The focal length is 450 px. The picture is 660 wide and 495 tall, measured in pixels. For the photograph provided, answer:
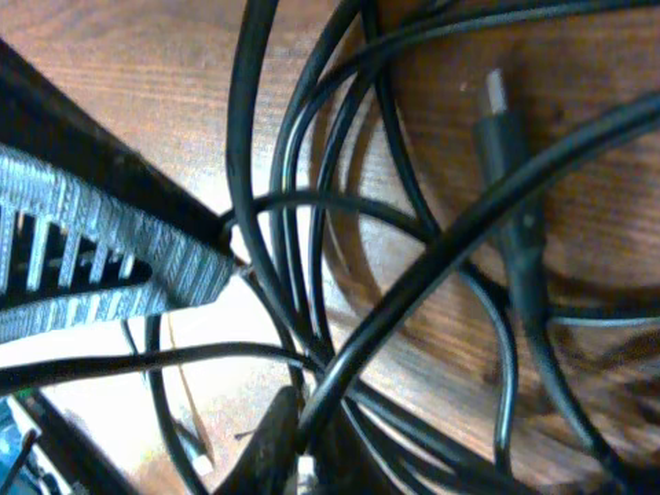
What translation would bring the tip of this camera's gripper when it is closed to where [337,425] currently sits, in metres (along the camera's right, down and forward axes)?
(0.005, -0.005, -0.021)

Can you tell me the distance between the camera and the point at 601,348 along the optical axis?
0.09 meters

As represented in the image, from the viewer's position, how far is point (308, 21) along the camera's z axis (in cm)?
10.1

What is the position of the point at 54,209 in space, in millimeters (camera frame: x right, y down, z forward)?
(-43, -6, 68)

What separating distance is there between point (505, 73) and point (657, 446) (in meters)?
0.07

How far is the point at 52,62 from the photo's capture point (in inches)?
7.28

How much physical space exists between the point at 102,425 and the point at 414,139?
0.33 m

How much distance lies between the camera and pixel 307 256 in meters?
0.12

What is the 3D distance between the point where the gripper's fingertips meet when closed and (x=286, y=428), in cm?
2.3

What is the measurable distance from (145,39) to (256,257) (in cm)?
9.3

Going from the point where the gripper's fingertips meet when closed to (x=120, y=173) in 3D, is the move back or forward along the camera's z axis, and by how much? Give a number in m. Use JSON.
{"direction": "back", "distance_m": 0.020}

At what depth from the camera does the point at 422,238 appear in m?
0.10

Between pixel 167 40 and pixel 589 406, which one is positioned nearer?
pixel 589 406

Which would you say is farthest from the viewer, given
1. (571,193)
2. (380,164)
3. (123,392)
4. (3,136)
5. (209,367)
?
(123,392)

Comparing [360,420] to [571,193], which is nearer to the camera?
[571,193]

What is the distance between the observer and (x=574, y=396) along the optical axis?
0.279 ft

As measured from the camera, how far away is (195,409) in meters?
0.21

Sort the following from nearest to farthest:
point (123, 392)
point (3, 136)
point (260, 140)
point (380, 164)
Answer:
point (3, 136)
point (380, 164)
point (260, 140)
point (123, 392)

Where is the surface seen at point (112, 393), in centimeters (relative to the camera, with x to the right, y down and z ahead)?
(-14.2, 9.5, 28.4)

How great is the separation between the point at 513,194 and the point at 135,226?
64 mm

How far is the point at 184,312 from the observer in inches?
7.18

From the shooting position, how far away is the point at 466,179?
3.55 inches

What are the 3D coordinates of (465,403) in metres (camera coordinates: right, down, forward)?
(0.032, 0.038, 0.109)

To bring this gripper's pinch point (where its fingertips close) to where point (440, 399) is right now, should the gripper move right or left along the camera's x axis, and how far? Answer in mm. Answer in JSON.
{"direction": "right", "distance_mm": 32}

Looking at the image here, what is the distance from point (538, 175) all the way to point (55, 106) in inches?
3.15

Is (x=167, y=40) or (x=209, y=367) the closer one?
(x=167, y=40)

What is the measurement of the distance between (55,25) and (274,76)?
124mm
